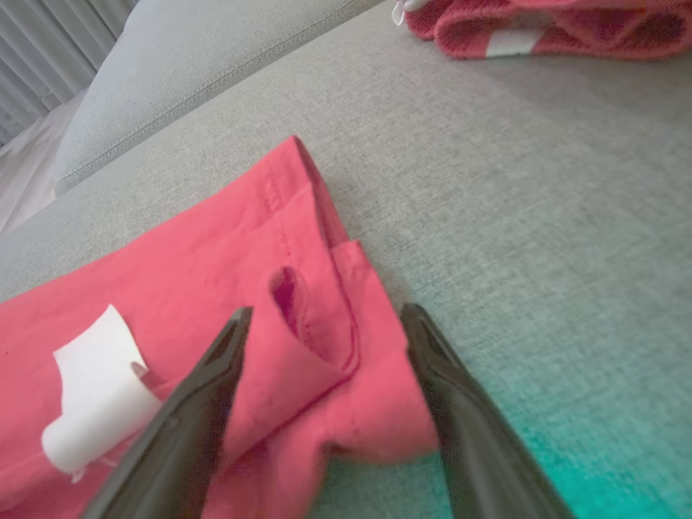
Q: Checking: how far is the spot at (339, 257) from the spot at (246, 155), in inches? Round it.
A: 4 inches
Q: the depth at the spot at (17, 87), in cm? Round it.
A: 279 centimetres
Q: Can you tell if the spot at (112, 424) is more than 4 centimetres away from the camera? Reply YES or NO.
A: YES
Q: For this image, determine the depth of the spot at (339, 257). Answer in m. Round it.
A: 0.10 metres
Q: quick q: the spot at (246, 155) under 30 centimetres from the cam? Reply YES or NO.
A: YES
